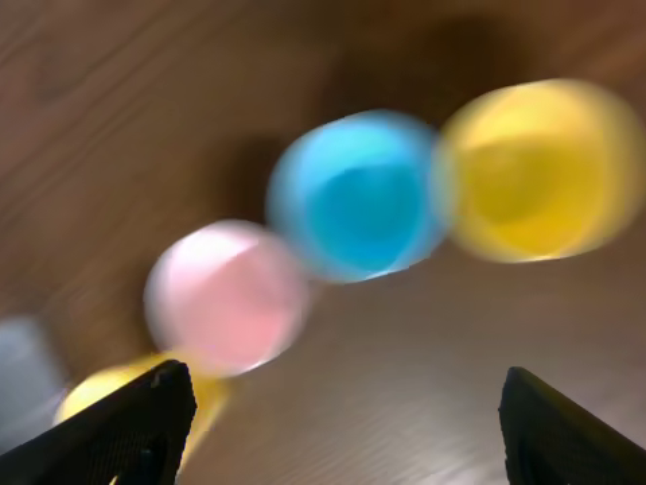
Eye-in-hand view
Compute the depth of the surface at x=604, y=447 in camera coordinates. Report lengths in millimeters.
59 millimeters
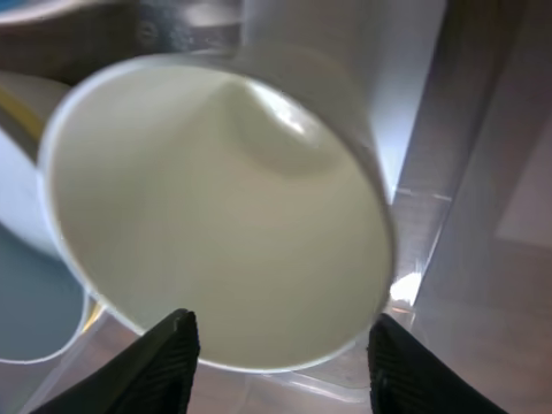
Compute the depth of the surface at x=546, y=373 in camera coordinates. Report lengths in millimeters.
174 millimeters
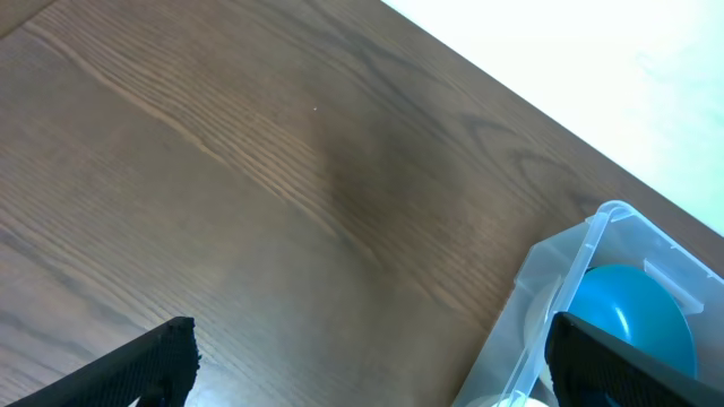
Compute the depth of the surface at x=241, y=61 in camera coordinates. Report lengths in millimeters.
482 millimeters
